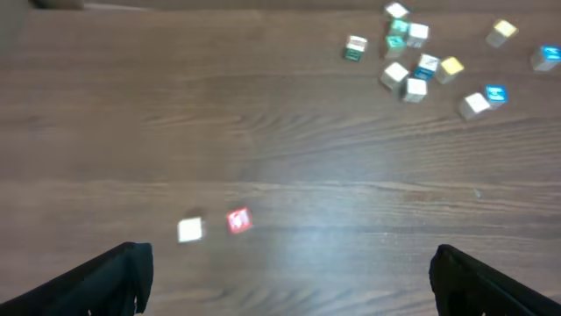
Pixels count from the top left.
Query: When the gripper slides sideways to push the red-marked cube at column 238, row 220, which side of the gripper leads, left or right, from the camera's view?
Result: Left
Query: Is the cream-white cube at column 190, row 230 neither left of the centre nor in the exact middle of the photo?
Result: No
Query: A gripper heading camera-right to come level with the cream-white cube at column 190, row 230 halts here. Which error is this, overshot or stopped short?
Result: Overshot
